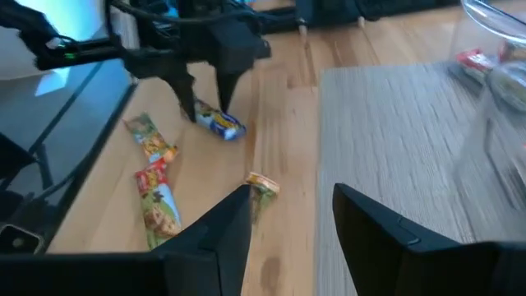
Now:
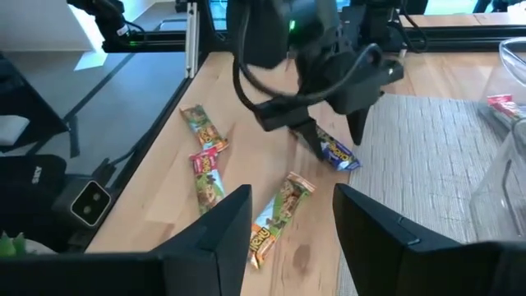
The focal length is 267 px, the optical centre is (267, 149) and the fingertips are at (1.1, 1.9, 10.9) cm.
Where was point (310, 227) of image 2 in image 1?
[277, 234]
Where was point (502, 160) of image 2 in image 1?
[481, 121]
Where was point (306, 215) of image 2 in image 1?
[272, 221]
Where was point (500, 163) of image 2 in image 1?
[480, 124]
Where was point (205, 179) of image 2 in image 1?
[152, 197]
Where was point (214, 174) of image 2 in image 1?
[162, 190]
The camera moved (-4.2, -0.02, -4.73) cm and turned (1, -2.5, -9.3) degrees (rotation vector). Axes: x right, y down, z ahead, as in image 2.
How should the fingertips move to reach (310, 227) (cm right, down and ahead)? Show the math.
In image 1: (277, 234)
Lens distortion: small
Corrected for the turn = (277, 234) rotated by (-1, 2.5, 9.3) degrees = (274, 241)
Parallax in x = 274 - 310 = -36 px
Pixels from centre = 274 - 267 = 7 px
Depth = (focal length * move right - pixels from centre * move ahead) / parallax = (267 * (-4.2) - 7 * (-4.73)) / (-36) = (-1121.4 - (-33.11)) / (-36) = -1088.29 / (-36) = 30.2 cm
Right of the camera = (x - centre x) * depth / focal length = (310 - 267) * 30.2 / 267 = 4.9 cm
Down from the camera = (y - centre y) * depth / focal length = (227 - 149) * 30.2 / 267 = 8.8 cm
From the fingertips = (right, down, depth) - fingertips = (4.9, 8.8, 30.2) - (1.1, 1.9, 10.9) = (3.8, 6.9, 19.3) cm
If I closed now, would that point be between the fingertips? no
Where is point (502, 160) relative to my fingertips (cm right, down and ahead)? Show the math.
In image 1: (481, 121)
Lens distortion: small
Corrected for the turn = (481, 121) rotated by (-1, 2.5, 9.3) degrees = (502, 162)
Parallax in y = 162 - 160 = 2 px, too small to triangulate
Depth ≈ 25.2 cm
Right of the camera ≈ 22.4 cm
Down from the camera ≈ 1.1 cm
From the fingertips = (right, down, depth) - fingertips = (22.4, 1.1, 25.2) - (1.1, 1.9, 10.9) = (21.3, -0.8, 14.3) cm
If I closed now, would that point be between the fingertips? no
